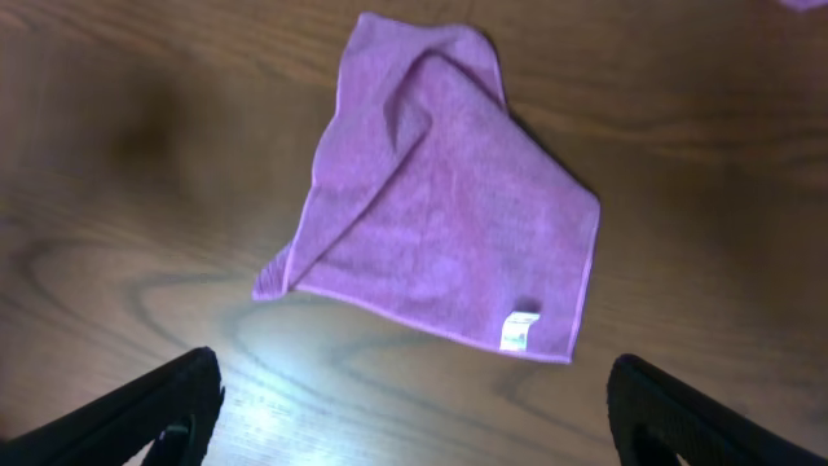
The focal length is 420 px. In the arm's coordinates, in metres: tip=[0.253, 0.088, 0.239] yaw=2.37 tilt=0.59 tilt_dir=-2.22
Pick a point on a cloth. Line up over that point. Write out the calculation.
Cloth: at (444, 238)
Spot straight below the gripper: (437, 324)
Gap right in the image ≈ 0.007 m
Gap up in the image ≈ 0.068 m
Image right, in the arm's axes = (cos(yaw), sin(yaw)) = (cos(2.37), sin(2.37)) = (-0.717, 0.697)
Image up, in the arm's axes = (-sin(yaw), cos(yaw)) = (-0.697, -0.717)
Move = gap right × image right + gap up × image up = 0.007 × (-0.717, 0.697) + 0.068 × (-0.697, -0.717) = (-0.052, -0.044) m
New position = tip + move = (0.253, 0.088) + (-0.052, -0.044) = (0.201, 0.044) m
Distance to move = √((-0.052)² + (-0.044)²) = 0.068 m
Lined up before the move (within 0.02 m)? 0.068 ≥ 0.02, so no
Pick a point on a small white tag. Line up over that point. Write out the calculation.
Small white tag: at (522, 319)
Spot straight below the gripper: (437, 324)
Gap right in the image ≈ 0.067 m
Gap up in the image ≈ 0.005 m
Image right, in the arm's axes = (cos(yaw), sin(yaw)) = (cos(2.37), sin(2.37)) = (-0.717, 0.697)
Image up, in the arm's axes = (-sin(yaw), cos(yaw)) = (-0.697, -0.717)
Move = gap right × image right + gap up × image up = 0.067 × (-0.717, 0.697) + 0.005 × (-0.697, -0.717) = (-0.052, 0.043) m
New position = tip + move = (0.253, 0.088) + (-0.052, 0.043) = (0.201, 0.131) m
Distance to move = √((-0.052)² + 0.043²) = 0.067 m
Lined up before the move (within 0.02 m)? 0.067 ≥ 0.02, so no
